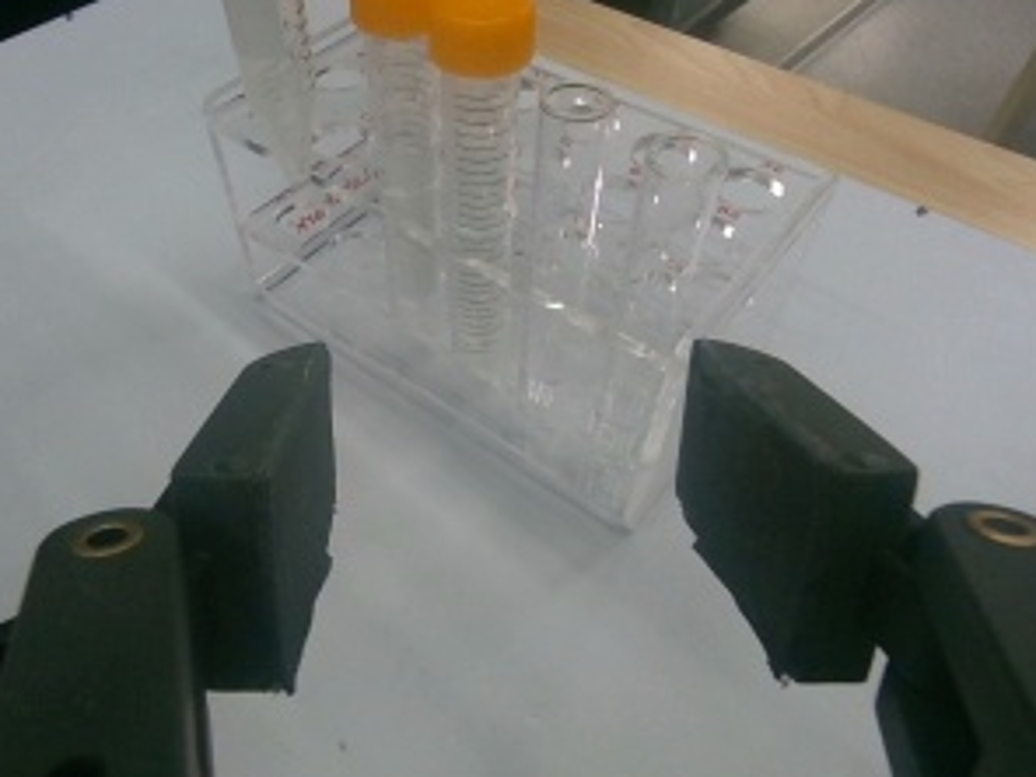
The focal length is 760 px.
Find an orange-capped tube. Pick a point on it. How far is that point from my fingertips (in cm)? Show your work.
Where the fingertips would meet: at (514, 453), depth ≈ 11.2 cm
Orange-capped tube: at (474, 40), depth ≈ 14.3 cm
Ahead = object depth - fingertip depth = 14.3 - 11.2 = 3.1 cm
Right of the fingertips ≈ -0.5 cm
Down from the fingertips ≈ -7.6 cm
Distance = sqrt(ahead^2 + right^2 + down^2) = sqrt(3.1^2 + (-0.5)^2 + (-7.6)^2) = 8.2 cm
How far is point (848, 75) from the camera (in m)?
1.695
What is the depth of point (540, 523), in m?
0.214
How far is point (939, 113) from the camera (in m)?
1.596
